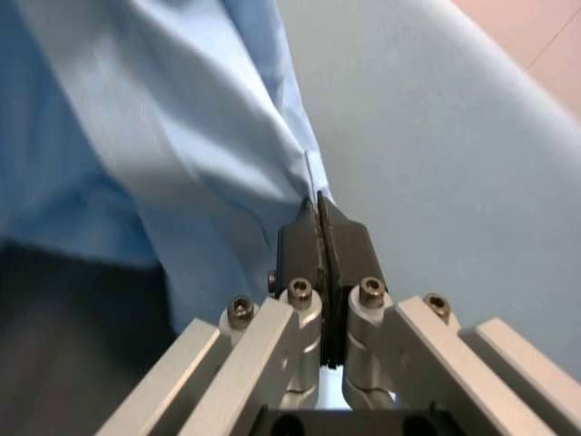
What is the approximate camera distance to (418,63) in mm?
482

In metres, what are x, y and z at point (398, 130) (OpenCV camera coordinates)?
(0.186, -0.114, 0.497)

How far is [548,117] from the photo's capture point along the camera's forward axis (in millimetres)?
387

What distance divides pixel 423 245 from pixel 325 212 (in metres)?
0.40

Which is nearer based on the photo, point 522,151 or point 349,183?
point 522,151

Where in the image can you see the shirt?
[182, 118]

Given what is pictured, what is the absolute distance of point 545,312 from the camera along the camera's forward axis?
1.201 feet

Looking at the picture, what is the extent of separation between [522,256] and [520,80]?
7.38 inches

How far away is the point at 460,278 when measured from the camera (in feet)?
1.41

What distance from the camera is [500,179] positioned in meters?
0.40

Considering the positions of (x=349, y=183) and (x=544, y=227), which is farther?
(x=349, y=183)

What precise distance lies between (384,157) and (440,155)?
9.1 cm

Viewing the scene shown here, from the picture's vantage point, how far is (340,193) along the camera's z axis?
564 millimetres

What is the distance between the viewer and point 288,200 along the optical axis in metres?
0.14

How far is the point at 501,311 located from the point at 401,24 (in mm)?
375

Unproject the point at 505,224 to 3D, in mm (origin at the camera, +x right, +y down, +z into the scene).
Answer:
(294, 5, 396)

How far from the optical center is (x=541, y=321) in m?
0.37
